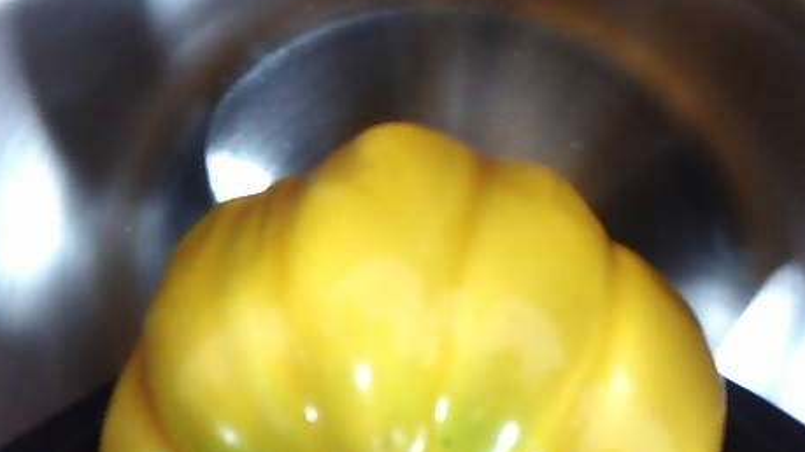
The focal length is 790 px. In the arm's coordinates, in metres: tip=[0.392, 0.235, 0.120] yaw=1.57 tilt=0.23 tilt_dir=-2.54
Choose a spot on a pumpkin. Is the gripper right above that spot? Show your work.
Pumpkin: at (420, 391)
Spot straight below the gripper: (422, 383)
Gap right in the image ≈ 0.005 m
Gap up in the image ≈ 0.019 m
Image right, in the arm's axes = (cos(yaw), sin(yaw)) = (cos(1.57), sin(1.57)) = (0.001, 1.000)
Image up, in the arm's axes = (-sin(yaw), cos(yaw)) = (-1.000, 0.001)
Move = gap right · image right + gap up · image up = 0.005 · (0.001, 1.000) + 0.019 · (-1.000, 0.001) = (-0.019, 0.005) m
Goal = tip + move = (0.392, 0.235) + (-0.019, 0.005) = (0.373, 0.240) m
Length of the move = √((-0.019)² + 0.005²) = 0.01965 m
Lined up (within 0.02 m)? 0.01965 < 0.02, so yes
